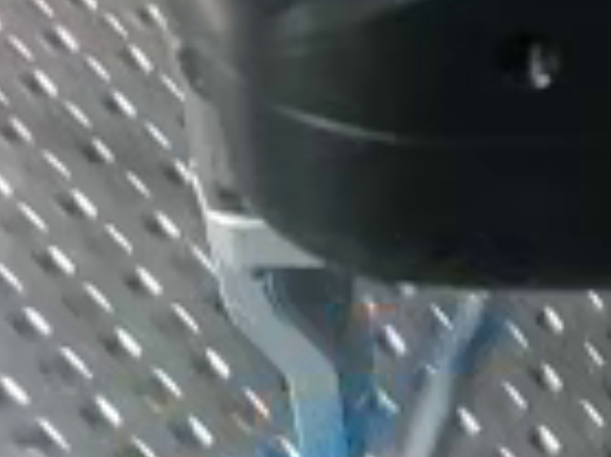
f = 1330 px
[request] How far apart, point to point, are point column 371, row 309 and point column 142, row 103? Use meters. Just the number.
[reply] 0.089
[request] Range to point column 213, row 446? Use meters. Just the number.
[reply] 0.299
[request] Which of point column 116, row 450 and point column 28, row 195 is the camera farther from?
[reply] point column 28, row 195
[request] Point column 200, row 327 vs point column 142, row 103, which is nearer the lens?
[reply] point column 200, row 327
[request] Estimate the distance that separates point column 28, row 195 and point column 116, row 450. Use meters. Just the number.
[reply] 0.078
